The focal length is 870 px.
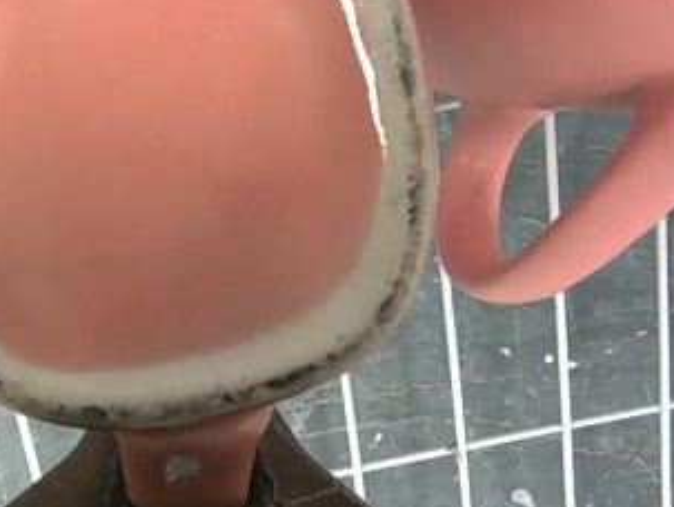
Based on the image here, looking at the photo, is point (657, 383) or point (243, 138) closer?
point (243, 138)

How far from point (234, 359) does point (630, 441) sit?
9.36 inches

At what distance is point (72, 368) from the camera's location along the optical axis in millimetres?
68

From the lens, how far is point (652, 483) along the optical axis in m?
0.287

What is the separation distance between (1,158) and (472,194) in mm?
131

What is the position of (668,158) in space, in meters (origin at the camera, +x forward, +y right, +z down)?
(0.117, 0.041, -0.012)

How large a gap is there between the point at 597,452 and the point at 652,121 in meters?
0.188

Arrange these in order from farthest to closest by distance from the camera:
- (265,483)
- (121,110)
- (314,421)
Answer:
(314,421)
(265,483)
(121,110)

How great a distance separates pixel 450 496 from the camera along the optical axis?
0.276 metres

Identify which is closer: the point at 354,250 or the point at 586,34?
the point at 354,250

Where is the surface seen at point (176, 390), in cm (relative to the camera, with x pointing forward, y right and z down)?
(7.2, -1.4, 1.2)

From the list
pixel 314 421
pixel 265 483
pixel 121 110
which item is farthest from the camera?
pixel 314 421

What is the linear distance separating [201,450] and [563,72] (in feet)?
0.222

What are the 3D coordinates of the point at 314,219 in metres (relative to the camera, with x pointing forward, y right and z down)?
(0.070, -0.002, -0.003)

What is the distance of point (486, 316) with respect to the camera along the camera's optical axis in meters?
0.263

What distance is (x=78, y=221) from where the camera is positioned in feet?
0.215

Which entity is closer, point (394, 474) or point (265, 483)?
point (265, 483)

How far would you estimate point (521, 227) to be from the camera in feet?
0.850

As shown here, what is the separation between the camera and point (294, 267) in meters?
0.071

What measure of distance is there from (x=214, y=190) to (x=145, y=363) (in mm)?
15

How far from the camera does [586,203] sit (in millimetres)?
132

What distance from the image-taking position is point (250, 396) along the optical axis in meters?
0.074

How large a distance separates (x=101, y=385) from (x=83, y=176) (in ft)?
0.058
